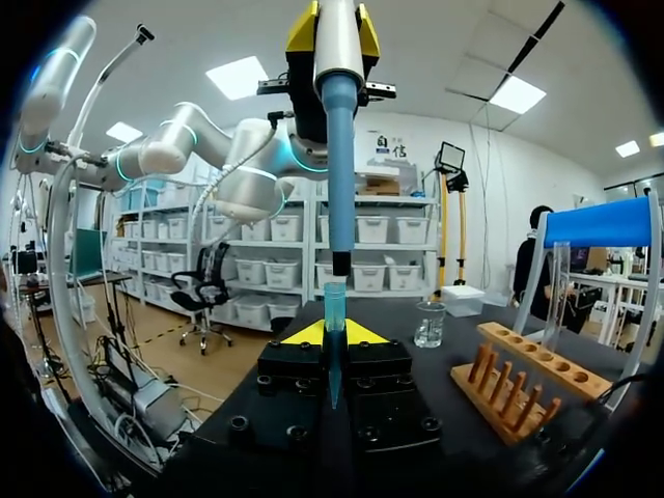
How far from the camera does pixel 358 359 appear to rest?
0.078 m

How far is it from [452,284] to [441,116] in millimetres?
2144

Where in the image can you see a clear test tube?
[560,285]

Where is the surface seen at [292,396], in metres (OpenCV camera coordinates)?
(-0.016, 0.056, 0.064)

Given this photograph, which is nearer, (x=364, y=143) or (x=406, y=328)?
(x=406, y=328)

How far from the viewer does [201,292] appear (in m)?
1.513

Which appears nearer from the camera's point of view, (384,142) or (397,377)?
(397,377)

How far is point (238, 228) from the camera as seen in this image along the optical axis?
2.050 metres

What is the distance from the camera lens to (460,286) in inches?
24.52

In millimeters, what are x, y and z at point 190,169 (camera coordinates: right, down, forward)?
(-2180, -1086, 2610)

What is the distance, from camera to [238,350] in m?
1.623

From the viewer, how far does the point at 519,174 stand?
222.2 centimetres

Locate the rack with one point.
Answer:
(524,378)

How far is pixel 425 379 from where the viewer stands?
0.865 ft

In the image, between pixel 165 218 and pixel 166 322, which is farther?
pixel 165 218

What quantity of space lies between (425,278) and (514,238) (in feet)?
4.885

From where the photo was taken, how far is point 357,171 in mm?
1953

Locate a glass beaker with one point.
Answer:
(430, 325)

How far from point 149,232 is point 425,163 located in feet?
12.136

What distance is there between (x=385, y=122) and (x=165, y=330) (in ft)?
11.520
